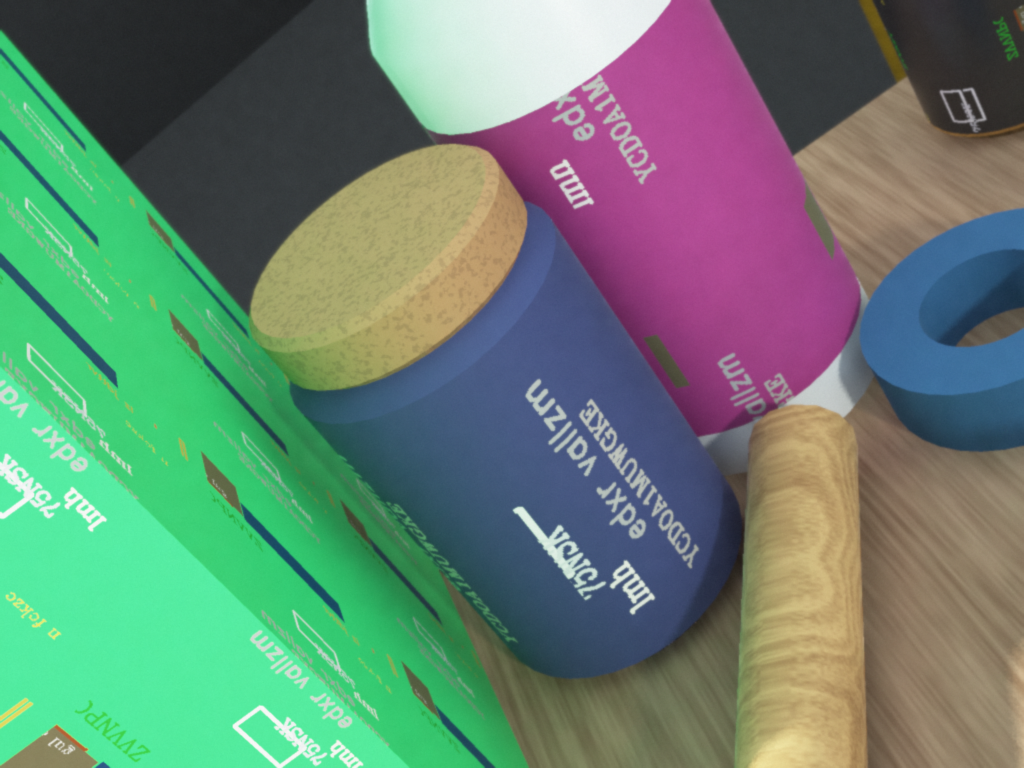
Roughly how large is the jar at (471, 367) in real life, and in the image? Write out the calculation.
True span ≈ 12.5 cm
Endpoints: (326, 201), (694, 622)
Span in pixels = √((694 - 326)² + (622 - 201)²) = 559 px
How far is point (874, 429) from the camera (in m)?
0.345
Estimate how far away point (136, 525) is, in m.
0.199
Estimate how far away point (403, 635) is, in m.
0.297
